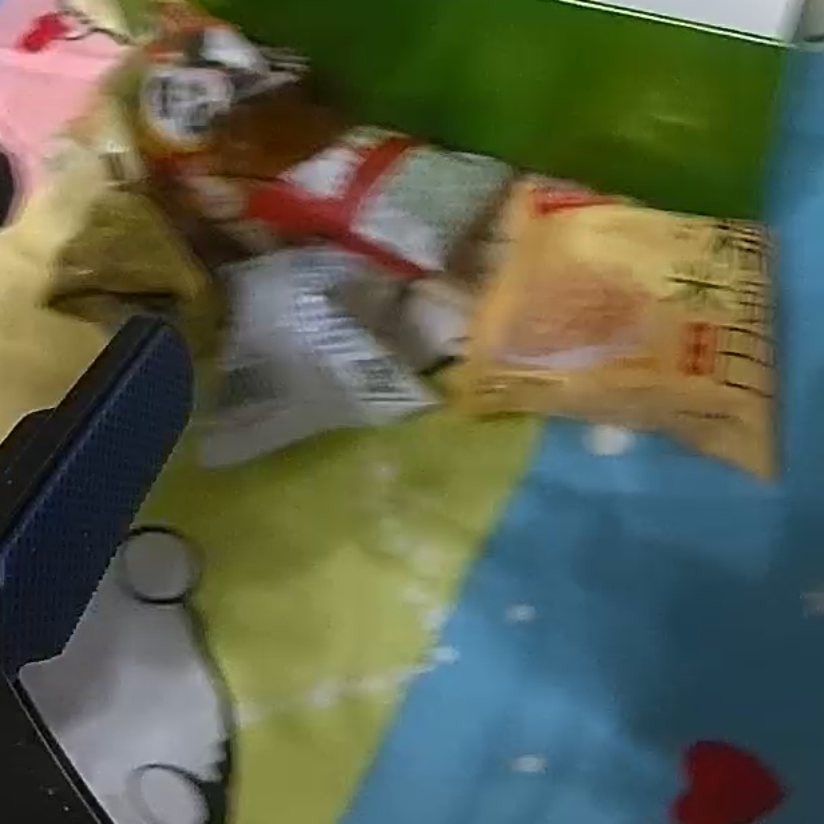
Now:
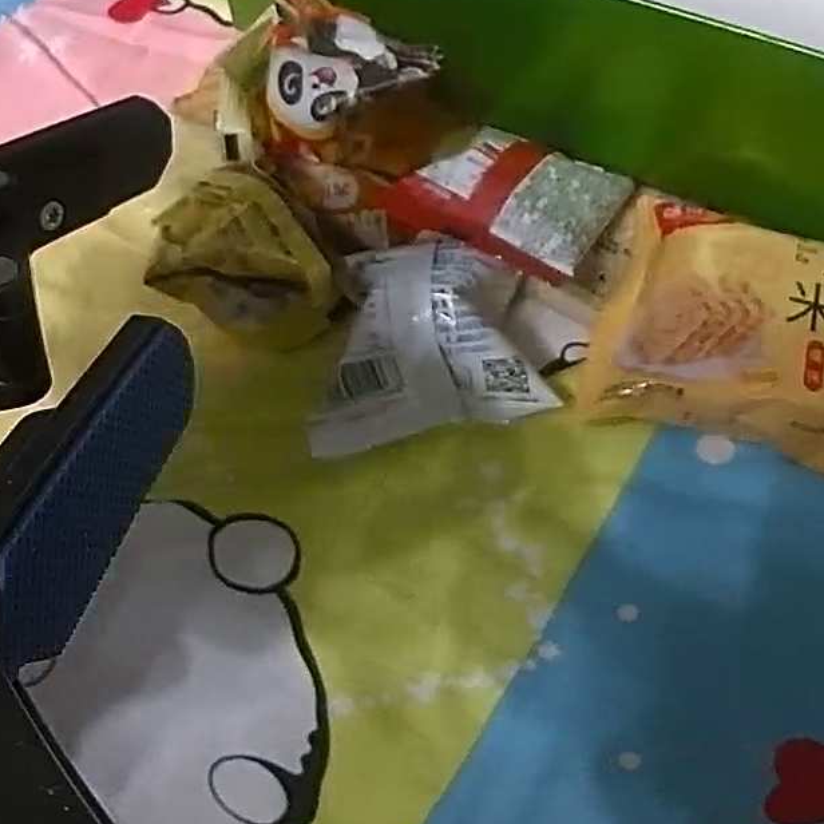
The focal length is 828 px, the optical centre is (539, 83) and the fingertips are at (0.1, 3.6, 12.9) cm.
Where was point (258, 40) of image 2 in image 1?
[136, 59]
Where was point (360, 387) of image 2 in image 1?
[243, 395]
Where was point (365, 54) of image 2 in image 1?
[236, 62]
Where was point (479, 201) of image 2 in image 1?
[346, 200]
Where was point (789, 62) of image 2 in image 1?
[661, 34]
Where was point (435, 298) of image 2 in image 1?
[300, 302]
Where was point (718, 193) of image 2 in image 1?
[602, 173]
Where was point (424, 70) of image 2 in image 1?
[293, 73]
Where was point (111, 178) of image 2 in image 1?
out of view
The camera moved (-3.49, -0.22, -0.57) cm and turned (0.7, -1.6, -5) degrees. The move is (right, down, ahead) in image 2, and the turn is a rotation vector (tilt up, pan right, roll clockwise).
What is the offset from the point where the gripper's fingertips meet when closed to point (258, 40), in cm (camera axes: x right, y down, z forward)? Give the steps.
Match in image 1: (136, 59)
Lens distortion: too large to triangulate
Depth ≈ 29.2 cm
Right of the camera ≈ -10.3 cm
Down from the camera ≈ -1.6 cm
From the fingertips = (right, down, depth) − fingertips = (-10.3, -1.6, 29.2) − (0.1, 3.6, 12.9) = (-10.4, -5.2, 16.3) cm
Between the fingers? no
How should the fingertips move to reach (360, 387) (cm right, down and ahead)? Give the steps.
Match in image 1: (243, 395)
Lens distortion: too large to triangulate
Depth ≈ 21.5 cm
Right of the camera ≈ -5.0 cm
Down from the camera ≈ 8.4 cm
From the fingertips = (right, down, depth) − fingertips = (-5.0, 8.4, 21.5) − (0.1, 3.6, 12.9) = (-5.1, 4.8, 8.6) cm
Between the fingers? no
